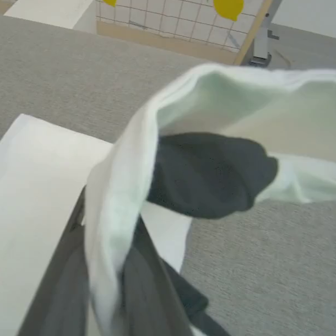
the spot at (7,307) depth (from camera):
178 mm
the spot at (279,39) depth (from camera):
1006 mm
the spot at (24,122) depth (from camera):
255 mm
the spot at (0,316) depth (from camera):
175 mm
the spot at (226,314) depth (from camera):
214 mm
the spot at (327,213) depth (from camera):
277 mm
